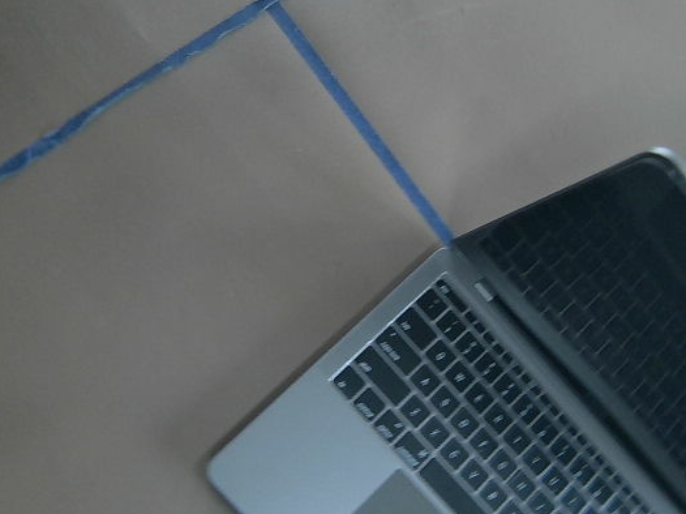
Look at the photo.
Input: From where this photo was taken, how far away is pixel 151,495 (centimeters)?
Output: 37.1 centimetres.
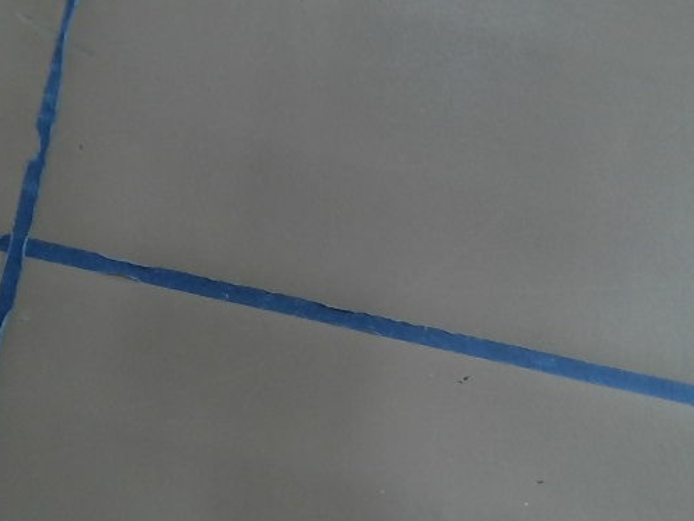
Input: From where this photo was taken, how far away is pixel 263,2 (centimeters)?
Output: 34.1 centimetres.
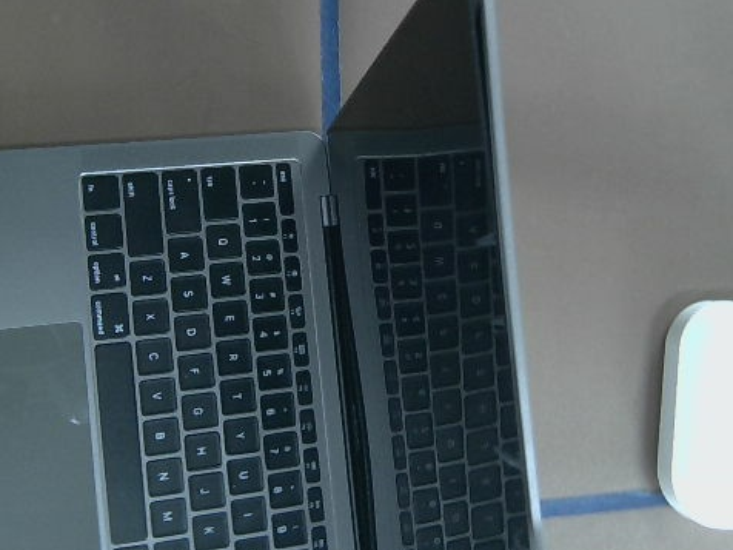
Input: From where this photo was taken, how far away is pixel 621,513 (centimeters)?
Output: 39.0 centimetres.
